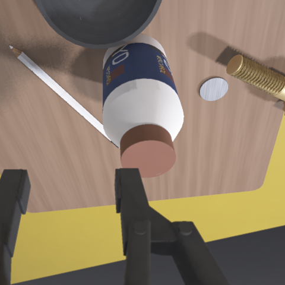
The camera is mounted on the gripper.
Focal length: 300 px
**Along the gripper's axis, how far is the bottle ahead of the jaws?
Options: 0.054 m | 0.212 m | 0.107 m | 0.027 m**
0.054 m

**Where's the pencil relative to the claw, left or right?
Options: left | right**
left

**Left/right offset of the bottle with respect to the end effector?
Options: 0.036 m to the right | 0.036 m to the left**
0.036 m to the right

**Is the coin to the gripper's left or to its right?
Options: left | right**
right

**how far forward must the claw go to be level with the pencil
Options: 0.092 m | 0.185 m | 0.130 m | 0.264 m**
0.130 m

